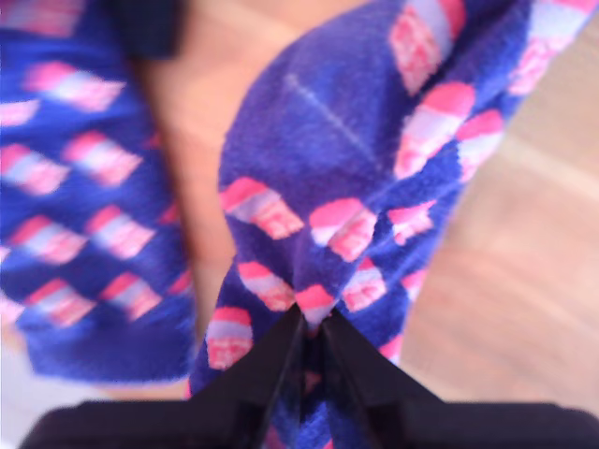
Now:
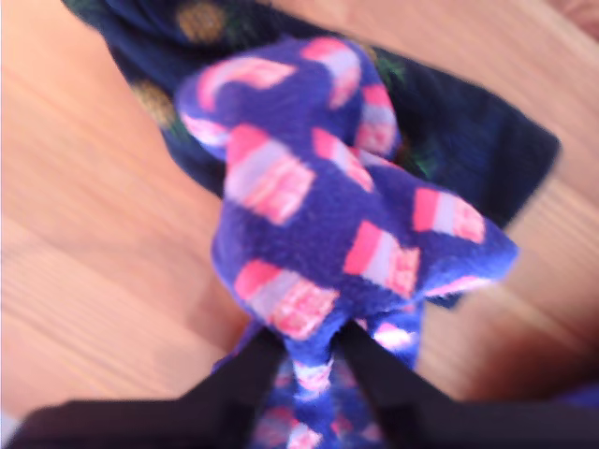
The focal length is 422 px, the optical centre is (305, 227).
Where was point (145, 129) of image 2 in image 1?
out of view
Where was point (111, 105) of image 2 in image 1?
out of view
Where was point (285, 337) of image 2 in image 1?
on the gripper
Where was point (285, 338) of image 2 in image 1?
on the gripper
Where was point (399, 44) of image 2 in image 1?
out of view
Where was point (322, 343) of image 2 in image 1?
moved
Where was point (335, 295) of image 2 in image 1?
moved
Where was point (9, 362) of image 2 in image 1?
out of view
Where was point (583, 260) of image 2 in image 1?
out of view
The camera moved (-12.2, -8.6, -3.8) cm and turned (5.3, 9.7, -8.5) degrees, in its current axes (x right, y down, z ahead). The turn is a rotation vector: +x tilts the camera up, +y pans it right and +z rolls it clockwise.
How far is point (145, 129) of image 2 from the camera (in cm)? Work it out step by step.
Same point in image 1: out of view, so can't triangulate
Depth by eye: about 16.5 cm
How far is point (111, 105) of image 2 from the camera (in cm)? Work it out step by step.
Same point in image 1: out of view, so can't triangulate
Depth by eye: about 16.4 cm
